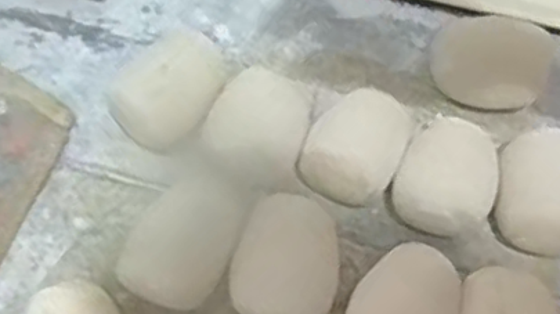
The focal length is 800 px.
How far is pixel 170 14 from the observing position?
49.1 cm

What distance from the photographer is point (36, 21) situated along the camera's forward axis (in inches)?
19.46

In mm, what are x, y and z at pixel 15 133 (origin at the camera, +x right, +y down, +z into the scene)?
(-140, -13, 433)

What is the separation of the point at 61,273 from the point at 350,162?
0.537ft

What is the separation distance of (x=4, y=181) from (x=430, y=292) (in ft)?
0.748

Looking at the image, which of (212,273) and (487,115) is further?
(487,115)

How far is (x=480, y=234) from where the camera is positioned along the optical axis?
427mm

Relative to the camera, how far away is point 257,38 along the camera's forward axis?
0.485 metres

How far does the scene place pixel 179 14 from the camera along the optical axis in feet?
1.614

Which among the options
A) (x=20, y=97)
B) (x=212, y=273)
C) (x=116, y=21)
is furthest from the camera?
(x=116, y=21)

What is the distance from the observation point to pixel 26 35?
49.0 cm

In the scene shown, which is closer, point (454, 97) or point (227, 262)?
point (227, 262)

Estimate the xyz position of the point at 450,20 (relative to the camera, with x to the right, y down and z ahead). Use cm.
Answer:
(10.3, -8.3, 47.8)

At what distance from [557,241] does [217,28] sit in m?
0.233

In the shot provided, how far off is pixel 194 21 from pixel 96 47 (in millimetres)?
61

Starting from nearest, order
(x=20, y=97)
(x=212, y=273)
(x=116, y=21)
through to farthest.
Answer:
(x=212, y=273) → (x=20, y=97) → (x=116, y=21)

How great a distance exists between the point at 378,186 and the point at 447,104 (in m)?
0.086

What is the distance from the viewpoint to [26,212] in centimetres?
43.9

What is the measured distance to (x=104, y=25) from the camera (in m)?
0.492

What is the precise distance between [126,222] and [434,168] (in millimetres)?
171

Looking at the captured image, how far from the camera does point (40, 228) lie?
443 millimetres

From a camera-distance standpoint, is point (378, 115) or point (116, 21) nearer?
point (378, 115)

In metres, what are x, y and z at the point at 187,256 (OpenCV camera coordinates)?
(-0.045, 0.049, 0.396)
